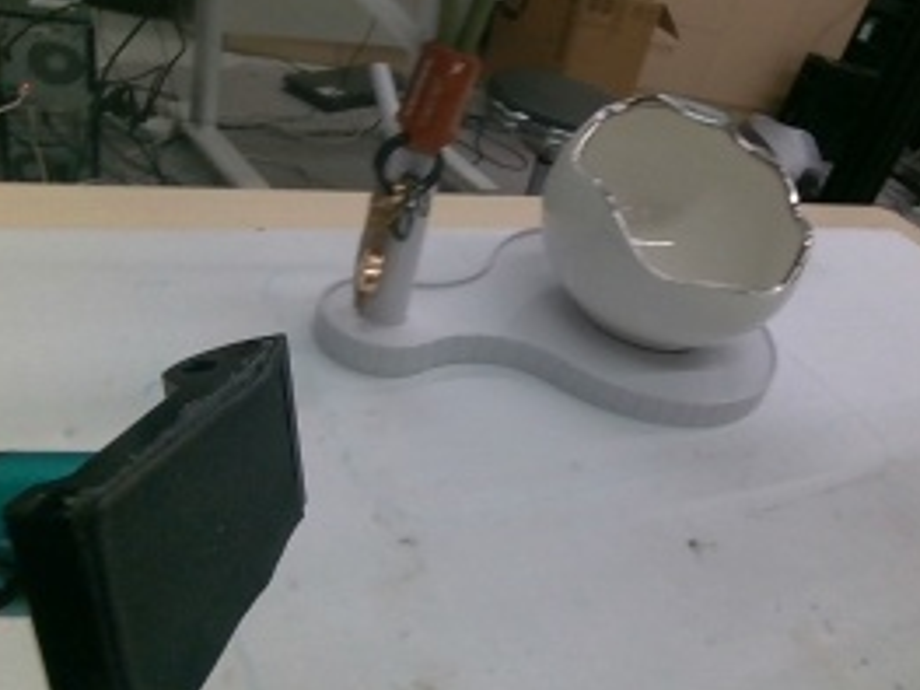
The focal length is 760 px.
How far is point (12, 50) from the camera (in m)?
1.307
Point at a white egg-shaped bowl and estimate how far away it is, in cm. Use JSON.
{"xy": [673, 222], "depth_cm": 43.3}
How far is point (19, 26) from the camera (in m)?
1.294
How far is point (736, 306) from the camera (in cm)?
34.3
